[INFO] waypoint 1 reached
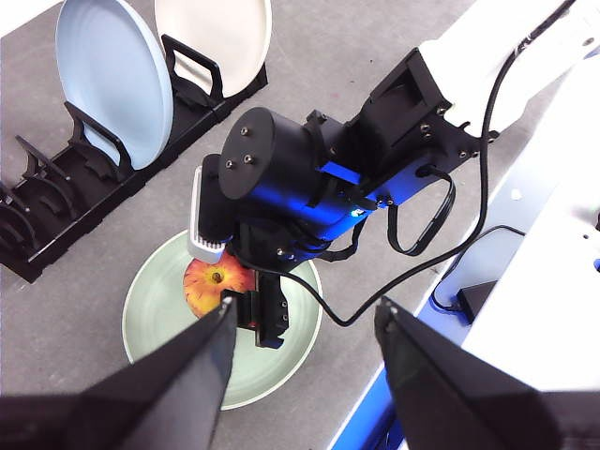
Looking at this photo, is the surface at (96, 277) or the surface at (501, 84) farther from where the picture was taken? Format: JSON {"estimate": "surface at (96, 277)"}
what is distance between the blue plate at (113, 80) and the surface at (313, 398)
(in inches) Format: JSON {"estimate_in": 16.7}
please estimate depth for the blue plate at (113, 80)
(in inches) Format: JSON {"estimate_in": 20.1}
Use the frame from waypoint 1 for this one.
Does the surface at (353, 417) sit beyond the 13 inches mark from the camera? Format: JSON {"estimate": true}
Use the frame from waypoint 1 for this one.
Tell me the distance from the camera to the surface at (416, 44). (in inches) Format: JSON {"estimate_in": 25.9}
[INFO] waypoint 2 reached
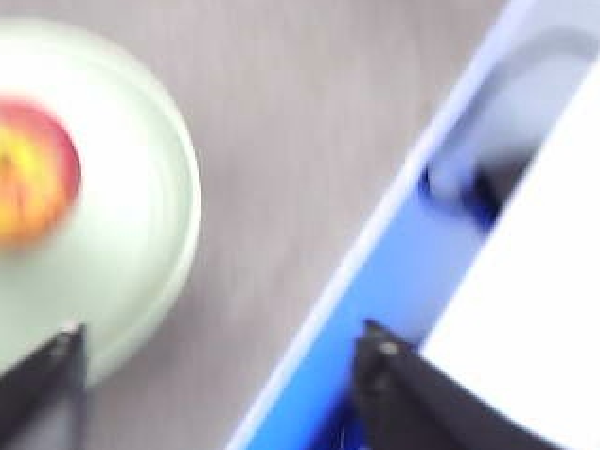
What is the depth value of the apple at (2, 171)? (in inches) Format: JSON {"estimate_in": 14.7}
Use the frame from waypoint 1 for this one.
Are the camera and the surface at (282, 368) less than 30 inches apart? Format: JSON {"estimate": true}
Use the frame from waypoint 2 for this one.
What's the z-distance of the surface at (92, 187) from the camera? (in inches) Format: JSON {"estimate_in": 17.0}
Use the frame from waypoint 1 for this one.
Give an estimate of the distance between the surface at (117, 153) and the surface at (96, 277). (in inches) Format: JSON {"estimate_in": 6.0}
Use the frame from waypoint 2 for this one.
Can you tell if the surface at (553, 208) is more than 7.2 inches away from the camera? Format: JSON {"estimate": true}
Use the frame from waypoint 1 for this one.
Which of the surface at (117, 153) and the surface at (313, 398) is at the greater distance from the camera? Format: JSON {"estimate": "surface at (117, 153)"}
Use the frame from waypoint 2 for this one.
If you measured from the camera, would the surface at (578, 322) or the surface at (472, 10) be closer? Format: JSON {"estimate": "surface at (578, 322)"}
